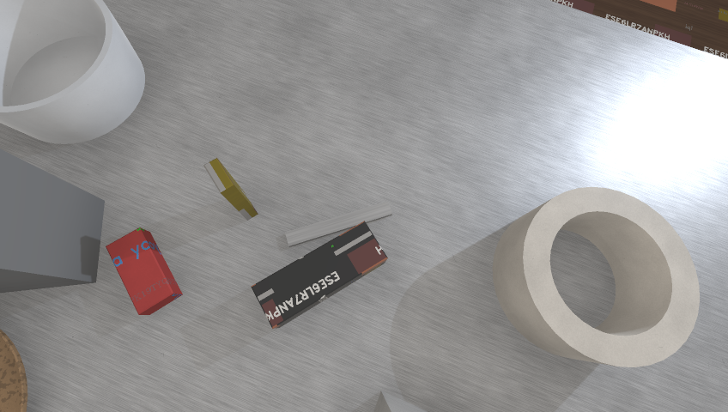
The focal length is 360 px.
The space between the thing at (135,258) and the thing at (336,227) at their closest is 79 millimetres.
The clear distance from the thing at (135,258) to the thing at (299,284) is 53 millimetres.
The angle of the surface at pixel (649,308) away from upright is 0 deg.
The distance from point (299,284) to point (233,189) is 72 millimetres.
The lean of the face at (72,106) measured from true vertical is 4 deg.
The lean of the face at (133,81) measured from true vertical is 6 deg.
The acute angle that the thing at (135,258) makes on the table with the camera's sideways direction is 56 deg.
